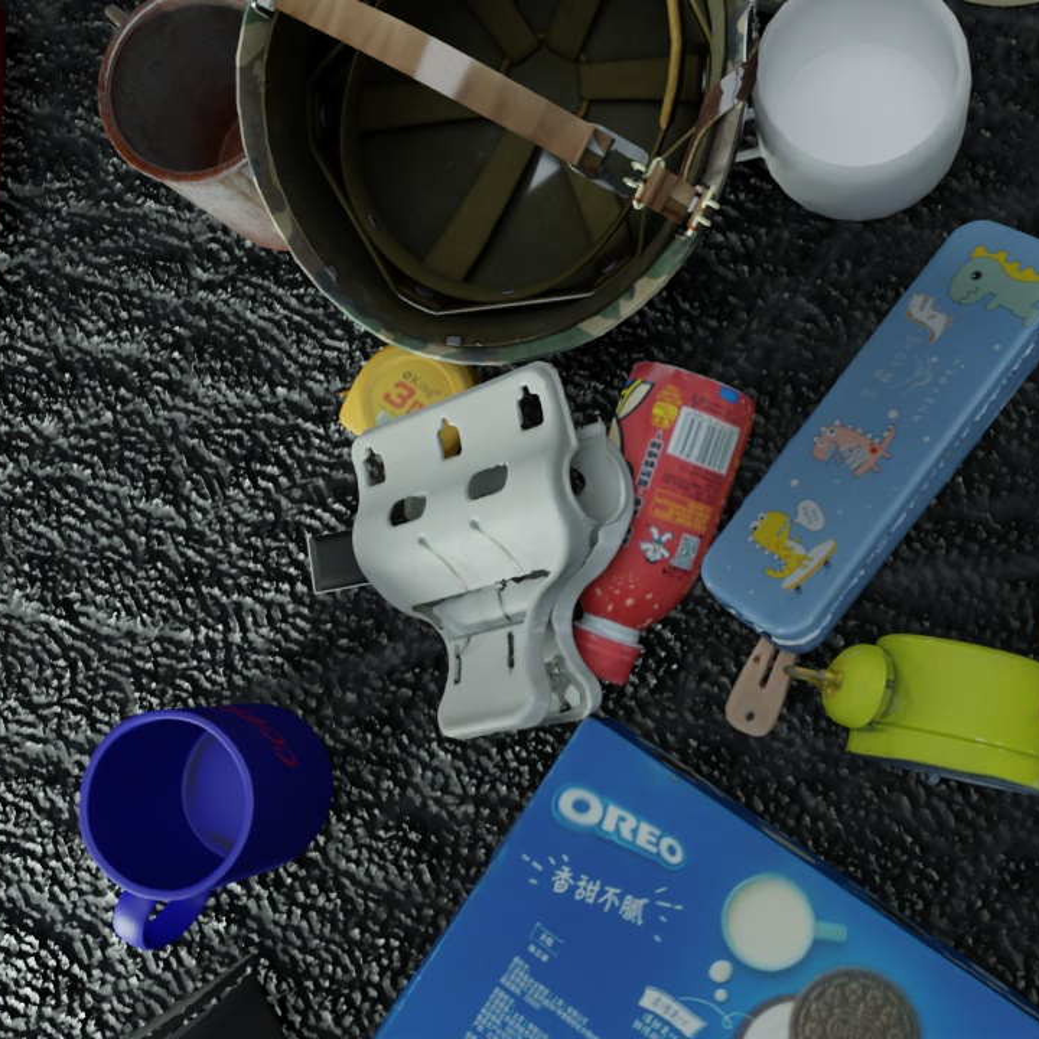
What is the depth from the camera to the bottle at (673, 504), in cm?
58.5
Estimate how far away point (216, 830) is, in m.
0.554
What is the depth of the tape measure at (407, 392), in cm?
62.4
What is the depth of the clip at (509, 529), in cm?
56.4
